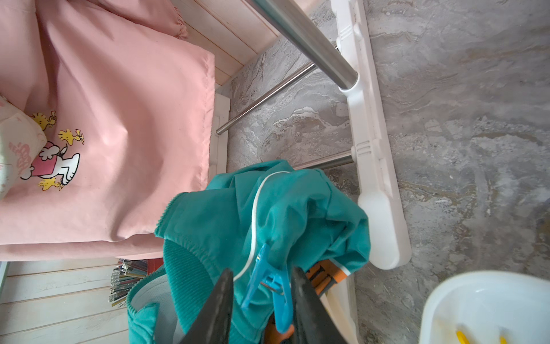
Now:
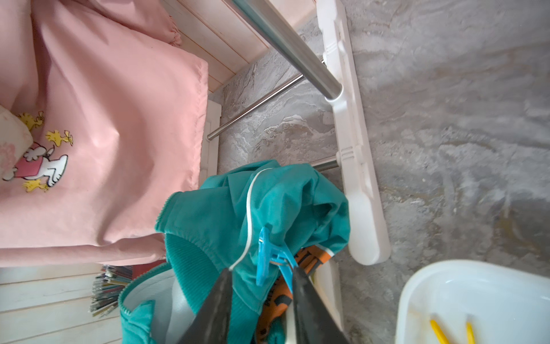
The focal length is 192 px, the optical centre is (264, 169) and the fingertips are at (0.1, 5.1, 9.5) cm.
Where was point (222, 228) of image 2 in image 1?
[225, 236]
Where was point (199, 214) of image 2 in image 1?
[202, 218]
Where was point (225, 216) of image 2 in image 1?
[229, 222]
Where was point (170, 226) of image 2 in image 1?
[170, 232]
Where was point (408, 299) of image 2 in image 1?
[433, 312]
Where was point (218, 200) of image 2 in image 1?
[223, 203]
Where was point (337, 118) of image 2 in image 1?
[352, 109]
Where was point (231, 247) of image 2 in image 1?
[234, 258]
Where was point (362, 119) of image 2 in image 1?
[380, 110]
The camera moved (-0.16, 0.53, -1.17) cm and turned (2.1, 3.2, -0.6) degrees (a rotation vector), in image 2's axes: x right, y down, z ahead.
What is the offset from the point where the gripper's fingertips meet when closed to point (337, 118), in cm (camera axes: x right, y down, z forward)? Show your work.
In image 1: (352, 109)
Lens distortion: small
With the camera's turn undone = (352, 109) rotated by (-2.1, -3.2, 0.6) degrees = (339, 119)
Disparity in x = 339 − 337 = 2 px, too small to triangulate
Depth by eye ≈ 25.5 cm
Right of the camera ≈ 9.8 cm
Down from the camera ≈ -6.4 cm
Offset = (right, down, depth) − fingertips = (9.8, -6.4, 25.5) − (0.1, 5.1, 9.5) = (9.7, -11.5, 16.0) cm
Between the fingers? no
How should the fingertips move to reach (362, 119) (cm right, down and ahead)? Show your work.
In image 1: (380, 110)
Lens distortion: small
With the camera's turn undone = (380, 110) rotated by (-2.1, -3.2, 0.6) degrees = (365, 120)
Disparity in x = 365 − 362 = 3 px, too small to triangulate
Depth by eye ≈ 25.9 cm
Right of the camera ≈ 13.3 cm
Down from the camera ≈ -6.3 cm
Offset = (right, down, depth) − fingertips = (13.3, -6.3, 25.9) − (0.1, 5.1, 9.5) = (13.2, -11.4, 16.4) cm
Between the fingers? no
